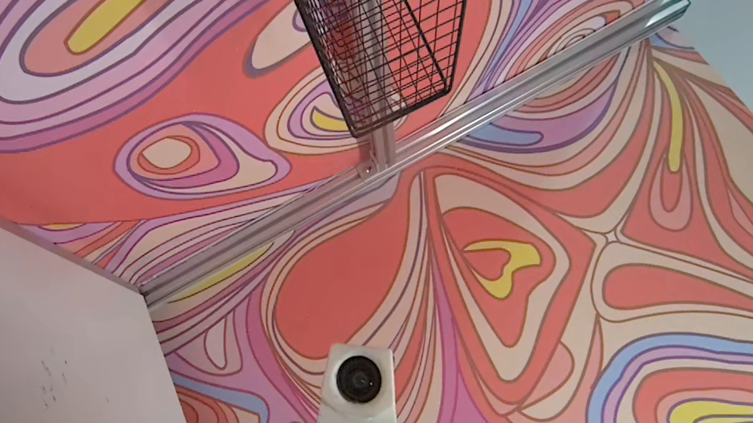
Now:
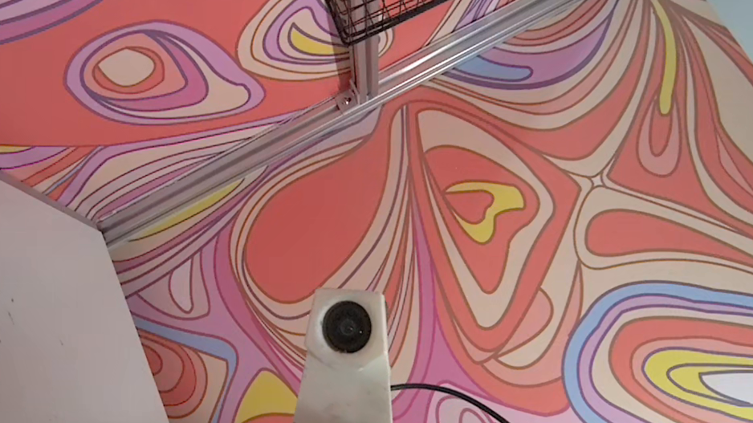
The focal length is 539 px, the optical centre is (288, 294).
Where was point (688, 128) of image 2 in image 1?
[699, 184]
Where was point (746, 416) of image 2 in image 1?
out of view
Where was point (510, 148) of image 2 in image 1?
[524, 208]
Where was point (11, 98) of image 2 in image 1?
[67, 184]
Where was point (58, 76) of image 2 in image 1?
[108, 164]
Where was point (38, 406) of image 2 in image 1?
out of view
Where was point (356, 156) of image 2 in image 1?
[377, 220]
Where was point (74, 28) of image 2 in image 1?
[122, 124]
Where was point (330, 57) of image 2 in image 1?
[350, 132]
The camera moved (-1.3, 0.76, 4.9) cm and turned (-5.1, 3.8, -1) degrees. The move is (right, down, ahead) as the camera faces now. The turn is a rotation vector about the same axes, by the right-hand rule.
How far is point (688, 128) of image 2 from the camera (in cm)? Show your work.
Same point in image 1: (699, 184)
Lens distortion: small, but non-square pixels can throw off triangulation
Depth by eye ≈ 75.1 cm
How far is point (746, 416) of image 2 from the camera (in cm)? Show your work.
Same point in image 1: out of view, so can't triangulate
Depth by eye ≈ 67.9 cm
